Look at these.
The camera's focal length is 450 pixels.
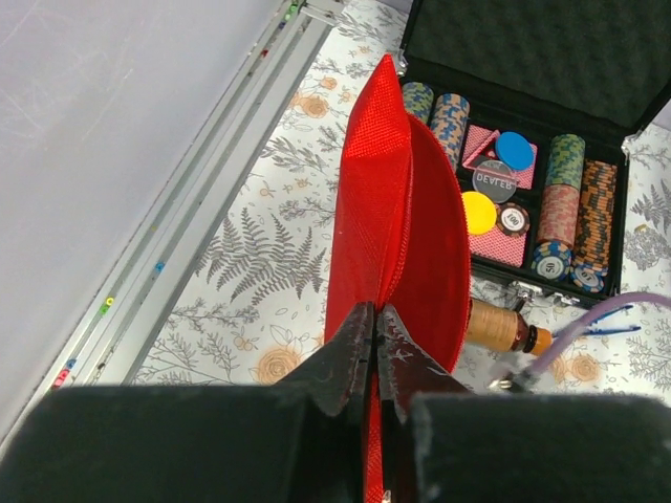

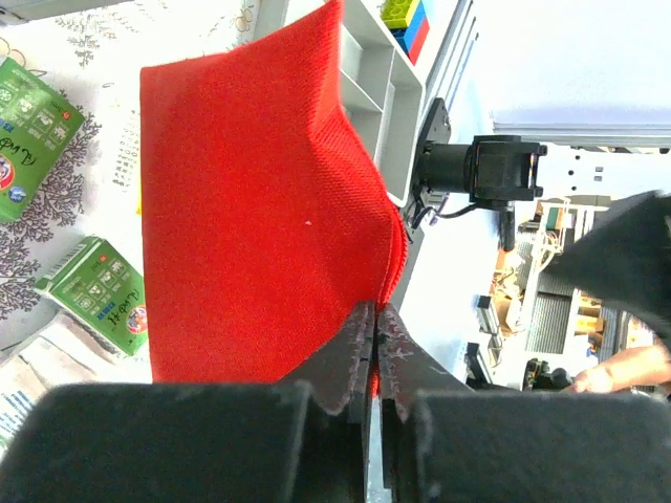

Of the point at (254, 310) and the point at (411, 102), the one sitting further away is the point at (411, 102).
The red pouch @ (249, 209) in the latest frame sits 0.162m from the camera.
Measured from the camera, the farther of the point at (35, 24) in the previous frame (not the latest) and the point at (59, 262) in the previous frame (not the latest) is the point at (59, 262) in the previous frame (not the latest).
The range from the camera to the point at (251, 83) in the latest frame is 0.156m.
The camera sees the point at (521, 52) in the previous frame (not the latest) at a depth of 0.475m.
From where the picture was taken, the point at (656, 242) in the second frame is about 0.180m away.
